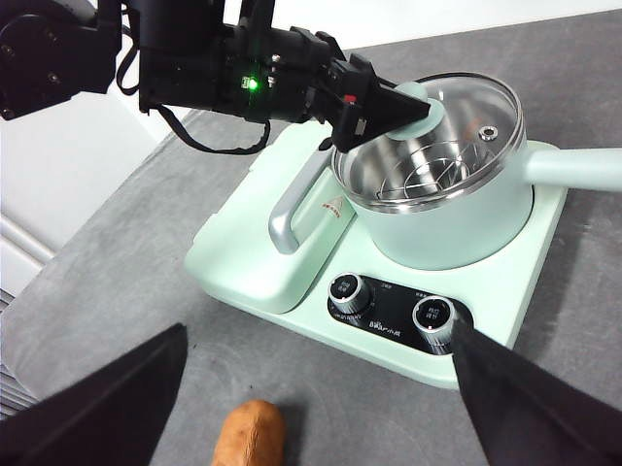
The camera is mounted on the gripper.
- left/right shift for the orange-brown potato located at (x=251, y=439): Left 0.057 m
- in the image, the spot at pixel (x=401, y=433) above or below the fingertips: Below
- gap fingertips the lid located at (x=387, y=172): 0.274 m
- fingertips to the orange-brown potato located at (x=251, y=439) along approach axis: 0.175 m
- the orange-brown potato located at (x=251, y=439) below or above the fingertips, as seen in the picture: Below
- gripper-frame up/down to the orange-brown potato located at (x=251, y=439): Down 0.222 m
